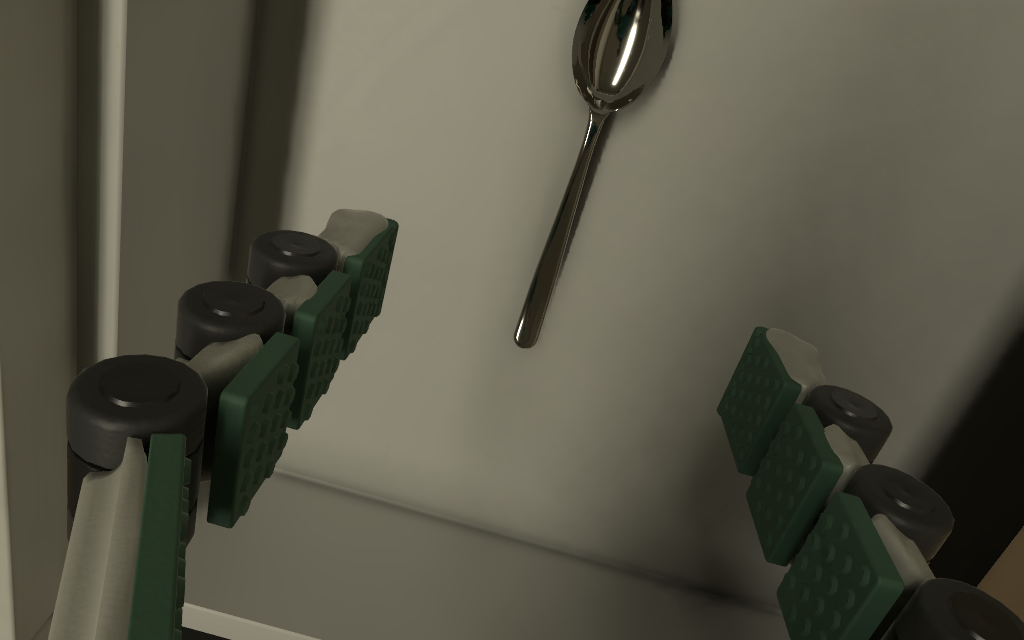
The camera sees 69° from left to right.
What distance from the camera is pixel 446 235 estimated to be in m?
0.27

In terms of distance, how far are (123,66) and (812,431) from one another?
0.17 meters

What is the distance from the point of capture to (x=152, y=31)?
18.8cm

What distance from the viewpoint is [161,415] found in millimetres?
84

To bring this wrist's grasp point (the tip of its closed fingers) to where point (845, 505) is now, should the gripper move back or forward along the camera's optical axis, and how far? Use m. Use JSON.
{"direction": "back", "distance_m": 0.042}

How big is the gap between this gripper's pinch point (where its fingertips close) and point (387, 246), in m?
0.04

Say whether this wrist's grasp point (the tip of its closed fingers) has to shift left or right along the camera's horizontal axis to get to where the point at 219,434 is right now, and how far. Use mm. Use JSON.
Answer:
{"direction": "left", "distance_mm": 47}

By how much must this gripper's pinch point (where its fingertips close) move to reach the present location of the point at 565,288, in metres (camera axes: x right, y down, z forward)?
(0.010, -0.018, 0.127)

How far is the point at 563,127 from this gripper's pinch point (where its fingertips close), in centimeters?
12.4

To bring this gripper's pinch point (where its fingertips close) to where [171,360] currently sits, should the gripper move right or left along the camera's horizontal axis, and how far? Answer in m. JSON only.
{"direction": "left", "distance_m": 0.052}

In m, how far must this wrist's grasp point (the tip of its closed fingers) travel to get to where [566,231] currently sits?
0.12

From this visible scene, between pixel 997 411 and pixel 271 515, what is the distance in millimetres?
284

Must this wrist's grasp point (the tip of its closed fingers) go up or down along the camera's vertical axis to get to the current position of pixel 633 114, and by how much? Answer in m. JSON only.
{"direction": "up", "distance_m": 0.074}

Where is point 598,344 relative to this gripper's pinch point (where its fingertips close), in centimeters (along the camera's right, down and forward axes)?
(2.3, 0.3, 13.6)

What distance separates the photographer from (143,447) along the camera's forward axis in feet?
0.28

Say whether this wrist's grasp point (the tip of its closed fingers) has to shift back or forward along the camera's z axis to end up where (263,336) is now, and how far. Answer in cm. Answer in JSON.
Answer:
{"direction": "back", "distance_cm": 4.2}

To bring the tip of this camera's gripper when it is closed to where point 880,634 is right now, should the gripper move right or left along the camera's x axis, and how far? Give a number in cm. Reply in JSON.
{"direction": "right", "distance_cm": 4.1}

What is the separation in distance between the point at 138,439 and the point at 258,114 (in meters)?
0.20

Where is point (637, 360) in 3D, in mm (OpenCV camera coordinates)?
(48, 15, 287)

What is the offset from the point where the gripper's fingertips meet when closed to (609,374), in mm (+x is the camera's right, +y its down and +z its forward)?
(28, 15, 141)
